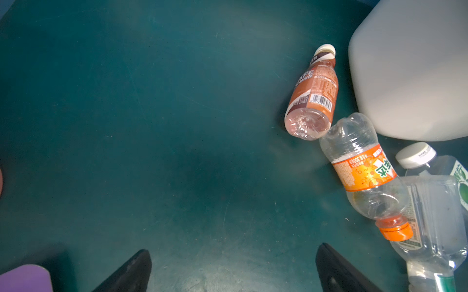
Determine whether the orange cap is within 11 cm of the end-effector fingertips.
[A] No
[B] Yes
A
